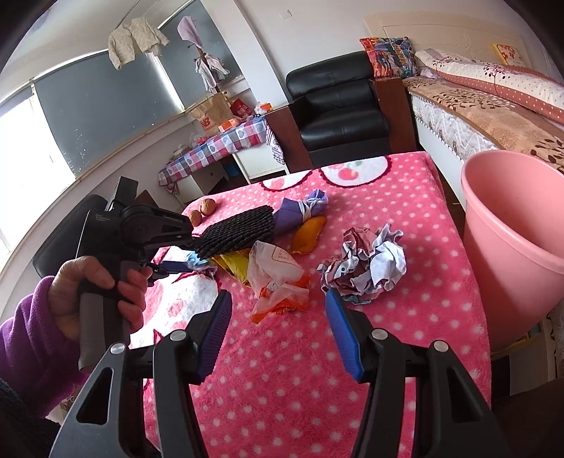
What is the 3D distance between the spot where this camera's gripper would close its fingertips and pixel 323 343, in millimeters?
63

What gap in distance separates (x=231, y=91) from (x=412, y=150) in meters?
1.781

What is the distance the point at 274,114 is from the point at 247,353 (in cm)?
138.5

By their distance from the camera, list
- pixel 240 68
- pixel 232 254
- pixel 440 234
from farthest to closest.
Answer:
pixel 240 68
pixel 232 254
pixel 440 234

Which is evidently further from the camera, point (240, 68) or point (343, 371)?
point (240, 68)

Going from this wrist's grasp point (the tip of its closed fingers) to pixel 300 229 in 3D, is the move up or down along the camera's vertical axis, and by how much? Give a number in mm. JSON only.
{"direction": "up", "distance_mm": 49}

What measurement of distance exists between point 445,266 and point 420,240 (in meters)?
0.042

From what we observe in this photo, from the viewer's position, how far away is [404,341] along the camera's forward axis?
127 mm

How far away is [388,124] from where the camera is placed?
1041mm

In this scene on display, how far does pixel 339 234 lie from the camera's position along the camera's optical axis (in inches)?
9.63

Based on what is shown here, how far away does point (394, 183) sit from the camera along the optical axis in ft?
0.861

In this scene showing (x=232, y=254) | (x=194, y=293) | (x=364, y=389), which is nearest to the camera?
(x=364, y=389)

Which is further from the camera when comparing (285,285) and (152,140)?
(152,140)

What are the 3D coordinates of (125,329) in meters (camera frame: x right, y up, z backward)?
(-0.121, -0.070, -0.127)

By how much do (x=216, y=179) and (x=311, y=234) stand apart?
2.088 meters

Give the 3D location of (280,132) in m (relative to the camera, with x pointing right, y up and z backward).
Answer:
(0.000, 0.706, -1.307)

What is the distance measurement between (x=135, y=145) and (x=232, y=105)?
1028 millimetres

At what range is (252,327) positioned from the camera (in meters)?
0.197

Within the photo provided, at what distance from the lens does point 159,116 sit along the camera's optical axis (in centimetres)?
182.4

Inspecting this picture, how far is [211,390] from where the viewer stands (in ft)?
0.505

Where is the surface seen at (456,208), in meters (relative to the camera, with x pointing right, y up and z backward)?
(0.807, 0.147, -0.747)

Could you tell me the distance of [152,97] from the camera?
170.1 cm

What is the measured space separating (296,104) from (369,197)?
1.329 metres

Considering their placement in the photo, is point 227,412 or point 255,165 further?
point 255,165

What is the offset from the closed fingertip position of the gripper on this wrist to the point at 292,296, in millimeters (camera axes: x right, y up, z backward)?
(8, -9, -41)

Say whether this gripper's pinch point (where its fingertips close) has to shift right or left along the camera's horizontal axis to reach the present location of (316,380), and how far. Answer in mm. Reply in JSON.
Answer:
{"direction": "right", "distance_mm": 25}

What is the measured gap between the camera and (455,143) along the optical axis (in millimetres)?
526
